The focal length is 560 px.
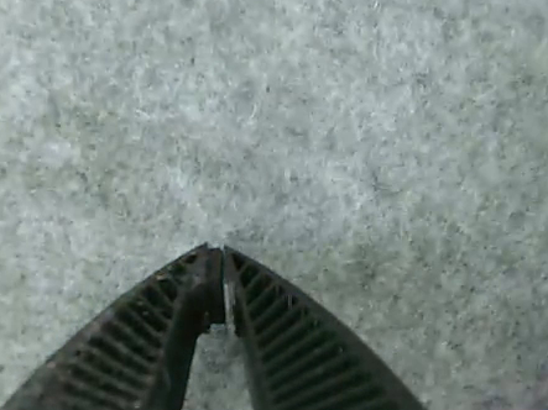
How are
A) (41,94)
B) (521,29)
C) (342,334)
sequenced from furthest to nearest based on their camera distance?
(521,29) > (41,94) > (342,334)

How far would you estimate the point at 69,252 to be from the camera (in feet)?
0.430

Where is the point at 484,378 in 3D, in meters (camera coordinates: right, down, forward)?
(0.056, 0.047, 0.156)

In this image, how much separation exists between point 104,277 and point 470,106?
0.338ft

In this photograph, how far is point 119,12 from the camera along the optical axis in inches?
5.14

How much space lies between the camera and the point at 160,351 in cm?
9.7

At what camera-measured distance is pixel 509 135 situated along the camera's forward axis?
153 mm

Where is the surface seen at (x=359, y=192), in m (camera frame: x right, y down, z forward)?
(0.022, -0.003, 0.146)

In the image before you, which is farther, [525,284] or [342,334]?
[525,284]

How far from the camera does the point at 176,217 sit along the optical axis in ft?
0.446

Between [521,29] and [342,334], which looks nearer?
[342,334]

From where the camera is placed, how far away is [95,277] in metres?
0.133

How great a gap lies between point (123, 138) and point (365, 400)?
3.20 inches

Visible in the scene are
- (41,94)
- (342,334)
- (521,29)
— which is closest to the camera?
(342,334)

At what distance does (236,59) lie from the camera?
13.7 centimetres

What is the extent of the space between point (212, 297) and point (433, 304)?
0.063 metres

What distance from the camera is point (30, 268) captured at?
129 mm

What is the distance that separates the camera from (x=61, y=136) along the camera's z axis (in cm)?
12.9

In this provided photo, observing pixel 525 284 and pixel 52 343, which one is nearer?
pixel 52 343

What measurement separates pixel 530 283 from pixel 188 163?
3.84 inches

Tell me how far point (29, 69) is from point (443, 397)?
0.134 meters

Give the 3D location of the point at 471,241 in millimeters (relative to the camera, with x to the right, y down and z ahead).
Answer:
(52, 10, 153)

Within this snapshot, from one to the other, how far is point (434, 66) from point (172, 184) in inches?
2.91
